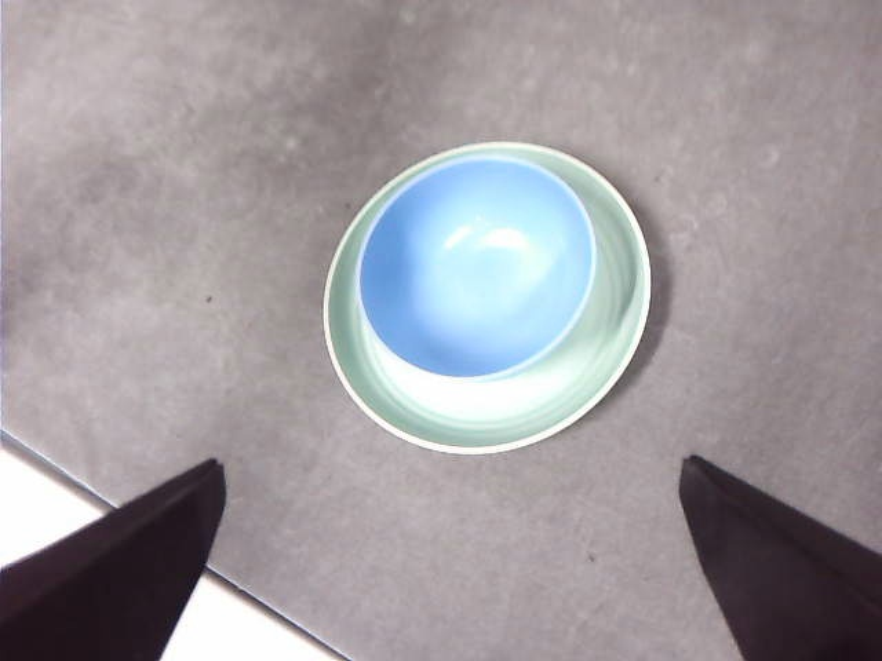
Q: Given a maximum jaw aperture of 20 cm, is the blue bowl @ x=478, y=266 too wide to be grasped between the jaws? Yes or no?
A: no
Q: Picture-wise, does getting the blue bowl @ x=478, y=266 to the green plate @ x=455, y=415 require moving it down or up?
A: down
